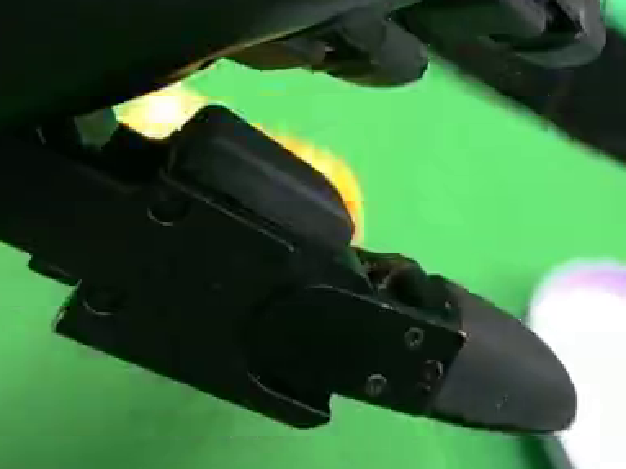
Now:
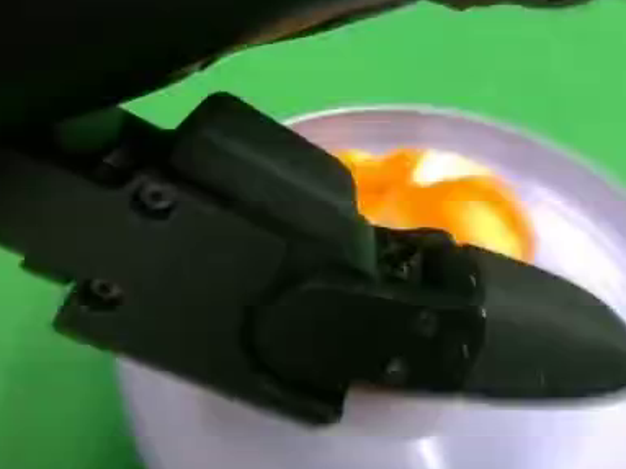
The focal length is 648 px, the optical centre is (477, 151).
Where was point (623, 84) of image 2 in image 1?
out of view
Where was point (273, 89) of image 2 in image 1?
[552, 234]
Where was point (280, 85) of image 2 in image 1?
[556, 233]
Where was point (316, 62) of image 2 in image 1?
[575, 224]
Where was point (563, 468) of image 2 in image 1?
out of view
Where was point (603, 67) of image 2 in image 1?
out of view
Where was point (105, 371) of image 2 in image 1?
hidden
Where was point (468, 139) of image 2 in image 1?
out of view
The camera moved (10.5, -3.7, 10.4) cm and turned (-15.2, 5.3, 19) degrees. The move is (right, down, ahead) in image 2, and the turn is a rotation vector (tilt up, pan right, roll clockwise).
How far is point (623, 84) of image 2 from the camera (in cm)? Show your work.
Match in image 1: out of view, so can't triangulate
Estimated depth ~ 41.6 cm
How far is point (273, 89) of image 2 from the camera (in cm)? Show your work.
Match in image 1: (552, 234)
Lens distortion: small
Corrected for the turn = (552, 234) rotated by (15.2, -5.3, -19) degrees = (487, 45)
Parallax in x = 487 - 273 = 214 px
Pixels from centre = 487 - 477 = 10 px
Depth = (focal length * move right - pixels from centre * move ahead) / parallax = (648 * 10.5 - 10 * 10.4) / 214 = (6804 - 104) / 214 = 6700 / 214 = 31.3 cm
